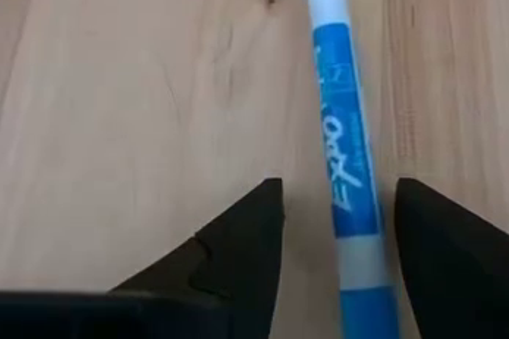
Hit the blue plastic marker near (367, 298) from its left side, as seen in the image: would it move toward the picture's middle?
no
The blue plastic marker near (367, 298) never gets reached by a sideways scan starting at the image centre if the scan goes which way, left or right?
left
